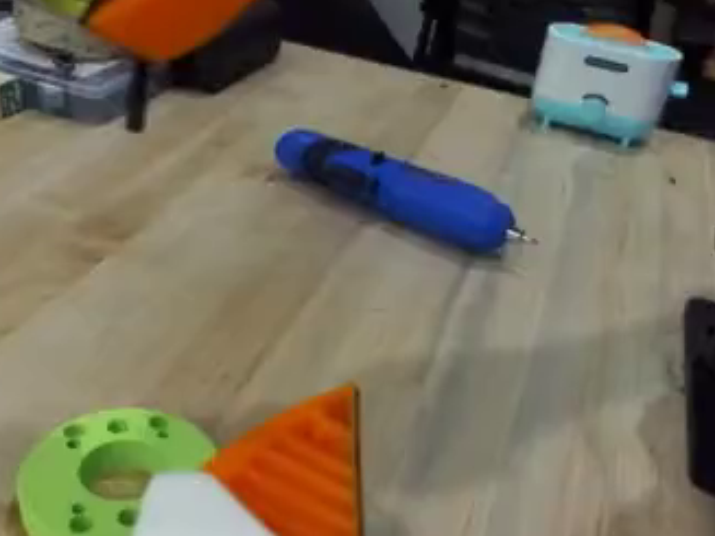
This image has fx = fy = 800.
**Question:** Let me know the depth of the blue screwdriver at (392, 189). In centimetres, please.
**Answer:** ~59.7 cm

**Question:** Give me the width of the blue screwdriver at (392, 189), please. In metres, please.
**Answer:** ~0.043 m

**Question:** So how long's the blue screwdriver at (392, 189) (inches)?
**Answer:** ~8.4 in

